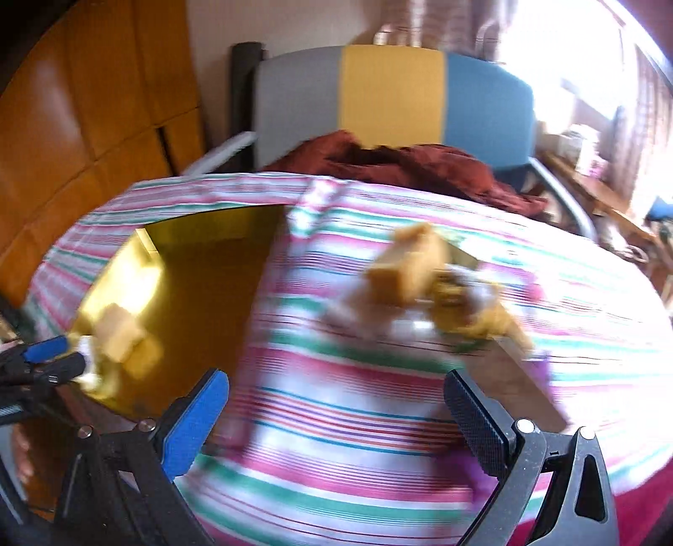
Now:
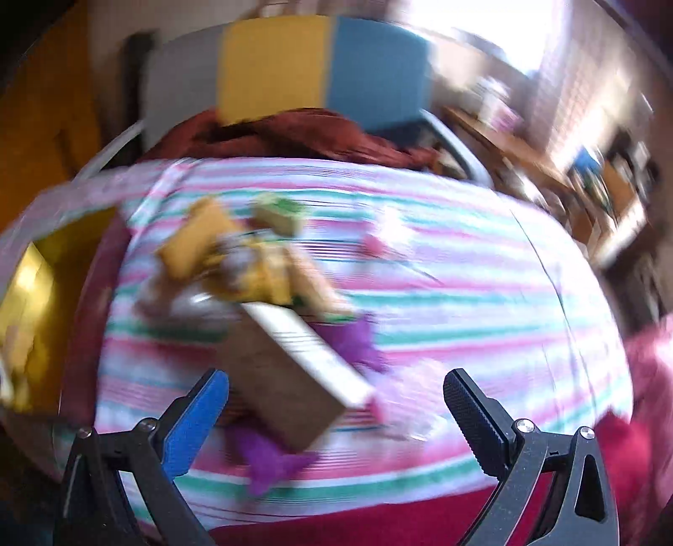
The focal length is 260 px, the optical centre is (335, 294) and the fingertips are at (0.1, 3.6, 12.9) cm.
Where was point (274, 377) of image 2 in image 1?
[517, 403]
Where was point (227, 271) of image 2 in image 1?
[466, 303]
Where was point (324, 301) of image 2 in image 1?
[525, 339]
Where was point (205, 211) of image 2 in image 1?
[430, 238]
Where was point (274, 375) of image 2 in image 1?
[518, 402]
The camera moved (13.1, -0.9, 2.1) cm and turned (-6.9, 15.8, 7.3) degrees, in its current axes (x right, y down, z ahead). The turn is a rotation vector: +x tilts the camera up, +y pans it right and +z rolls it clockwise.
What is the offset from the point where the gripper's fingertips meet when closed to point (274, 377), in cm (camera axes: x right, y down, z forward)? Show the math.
Match in image 1: (517, 403)
Lens distortion: too large to triangulate
Depth by eye ≈ 15.7 cm
Right of the camera ≈ -3.9 cm
Down from the camera ≈ 5.3 cm
Offset = (right, down, depth) - fingertips = (-3.9, 5.3, 15.7) - (0.1, 3.6, 12.9) = (-4.0, 1.7, 2.8) cm
Between the fingers? no
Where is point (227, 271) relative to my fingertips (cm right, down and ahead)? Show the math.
Match in image 1: (466, 303)
Lens distortion: too large to triangulate
Depth by eye ≈ 18.3 cm
Right of the camera ≈ -8.1 cm
Down from the camera ≈ -1.7 cm
Offset = (right, down, depth) - fingertips = (-8.1, -1.7, 18.3) - (0.1, 3.6, 12.9) = (-8.2, -5.3, 5.4) cm
Between the fingers? no
